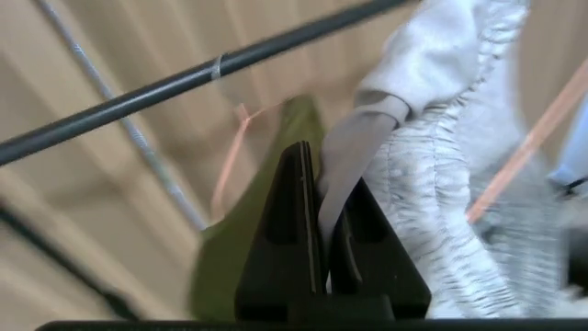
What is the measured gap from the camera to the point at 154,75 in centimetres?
44.2
